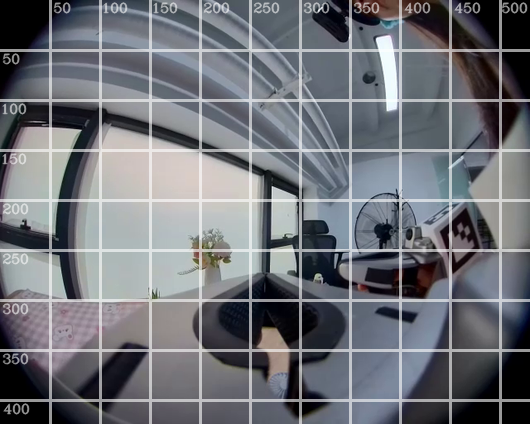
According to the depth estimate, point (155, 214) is 2.4ft from the camera.
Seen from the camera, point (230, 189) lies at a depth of 3.9ft.
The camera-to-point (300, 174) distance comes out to 5.2ft.
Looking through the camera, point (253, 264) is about 4.4ft away.
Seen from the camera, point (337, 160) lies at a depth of 5.0ft.
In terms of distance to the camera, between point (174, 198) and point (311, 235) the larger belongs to point (311, 235).
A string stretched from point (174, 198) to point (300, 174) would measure 4.8ft.
